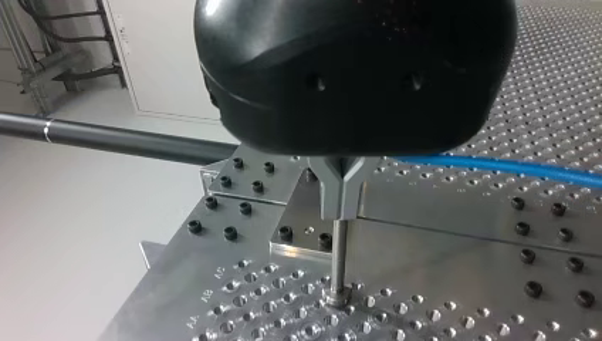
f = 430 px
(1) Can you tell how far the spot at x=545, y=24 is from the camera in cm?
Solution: About 71.4 centimetres.
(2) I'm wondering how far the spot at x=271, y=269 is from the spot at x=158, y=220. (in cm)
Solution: About 120.3 centimetres.
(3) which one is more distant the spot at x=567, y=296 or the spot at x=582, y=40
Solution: The spot at x=582, y=40.
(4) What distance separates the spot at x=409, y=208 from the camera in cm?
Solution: About 35.1 centimetres.
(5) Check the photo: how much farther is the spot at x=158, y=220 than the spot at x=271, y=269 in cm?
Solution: About 111.1 centimetres.
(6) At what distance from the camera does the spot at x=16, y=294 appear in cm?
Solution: About 119.3 centimetres.
